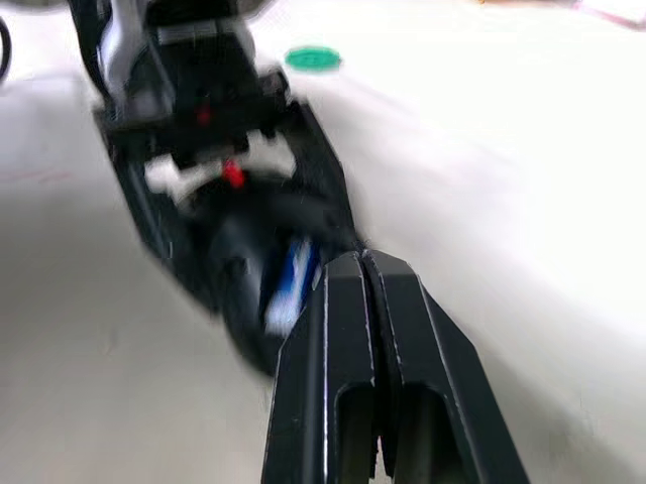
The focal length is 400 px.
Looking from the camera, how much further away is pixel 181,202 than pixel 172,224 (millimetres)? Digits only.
29

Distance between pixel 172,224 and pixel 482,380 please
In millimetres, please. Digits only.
116

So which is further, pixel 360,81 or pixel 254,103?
pixel 360,81

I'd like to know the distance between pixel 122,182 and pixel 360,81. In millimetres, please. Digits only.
222

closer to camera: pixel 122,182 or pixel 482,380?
pixel 482,380

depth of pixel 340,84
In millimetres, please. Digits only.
306

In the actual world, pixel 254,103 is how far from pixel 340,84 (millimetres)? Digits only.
162

